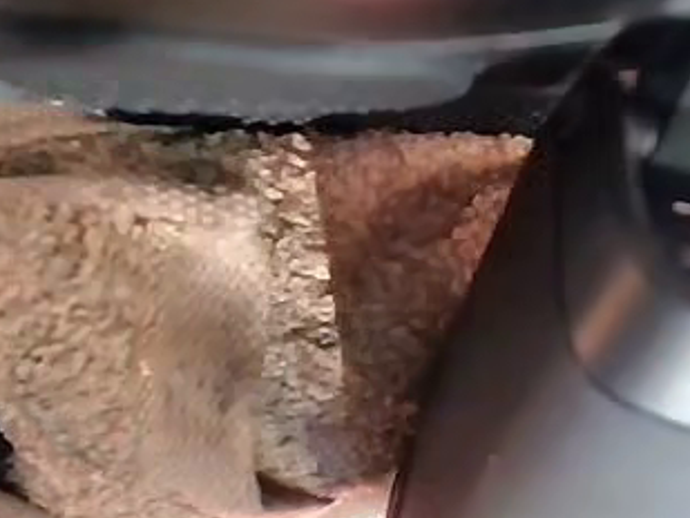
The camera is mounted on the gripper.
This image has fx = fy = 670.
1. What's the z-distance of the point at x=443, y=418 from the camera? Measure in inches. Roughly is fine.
3 in from the camera.
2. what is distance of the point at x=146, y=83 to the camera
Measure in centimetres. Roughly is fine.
Approximately 6 cm.
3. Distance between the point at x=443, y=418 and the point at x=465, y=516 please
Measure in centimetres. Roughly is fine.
roughly 1 cm
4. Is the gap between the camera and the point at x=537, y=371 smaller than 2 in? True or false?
False.
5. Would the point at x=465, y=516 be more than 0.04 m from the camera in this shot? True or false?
True.
